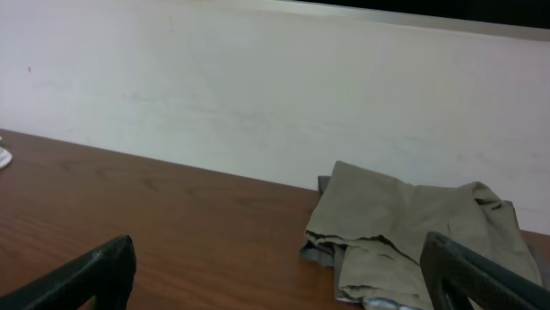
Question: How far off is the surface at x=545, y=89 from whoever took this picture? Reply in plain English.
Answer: Somewhere near 51.0 cm.

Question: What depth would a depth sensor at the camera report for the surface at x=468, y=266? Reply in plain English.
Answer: About 7.3 cm.

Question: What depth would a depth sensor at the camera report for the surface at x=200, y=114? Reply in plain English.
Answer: 63.9 cm.

